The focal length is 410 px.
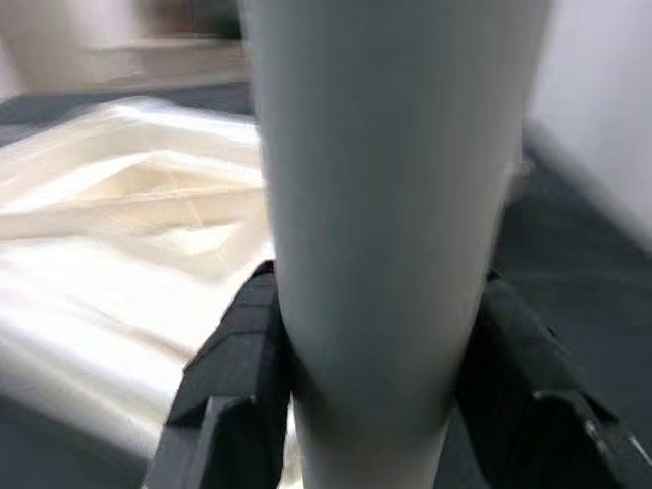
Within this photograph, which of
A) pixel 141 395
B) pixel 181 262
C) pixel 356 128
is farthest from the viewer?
pixel 181 262

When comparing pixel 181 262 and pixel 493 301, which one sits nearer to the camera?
pixel 493 301

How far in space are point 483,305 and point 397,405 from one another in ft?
0.076

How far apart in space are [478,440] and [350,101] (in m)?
0.059

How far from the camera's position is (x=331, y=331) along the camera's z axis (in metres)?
0.060

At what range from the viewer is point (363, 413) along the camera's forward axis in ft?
0.220

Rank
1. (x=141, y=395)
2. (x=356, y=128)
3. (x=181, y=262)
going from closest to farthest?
(x=356, y=128), (x=141, y=395), (x=181, y=262)

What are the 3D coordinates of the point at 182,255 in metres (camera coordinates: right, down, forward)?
(-0.102, 0.013, 0.302)

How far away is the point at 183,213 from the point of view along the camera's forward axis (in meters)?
0.333

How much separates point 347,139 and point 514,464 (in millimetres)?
54

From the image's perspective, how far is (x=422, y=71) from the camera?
1.91 inches

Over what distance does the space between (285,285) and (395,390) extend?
24mm

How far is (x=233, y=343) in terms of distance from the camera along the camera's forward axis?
64mm

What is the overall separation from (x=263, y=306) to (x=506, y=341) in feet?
0.132

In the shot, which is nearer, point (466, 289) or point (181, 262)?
point (466, 289)

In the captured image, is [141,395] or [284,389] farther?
[141,395]

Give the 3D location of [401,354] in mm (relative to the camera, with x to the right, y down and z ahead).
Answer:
(12, 17, 60)

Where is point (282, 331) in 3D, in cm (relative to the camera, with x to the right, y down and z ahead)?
(-0.7, 1.6, 7.1)

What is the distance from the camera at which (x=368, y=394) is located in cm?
6.5

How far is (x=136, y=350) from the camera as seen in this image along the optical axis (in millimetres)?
206

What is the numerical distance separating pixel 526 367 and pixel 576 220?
344 millimetres

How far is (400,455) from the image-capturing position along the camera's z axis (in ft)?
0.244

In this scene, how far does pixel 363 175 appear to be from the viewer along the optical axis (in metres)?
0.051
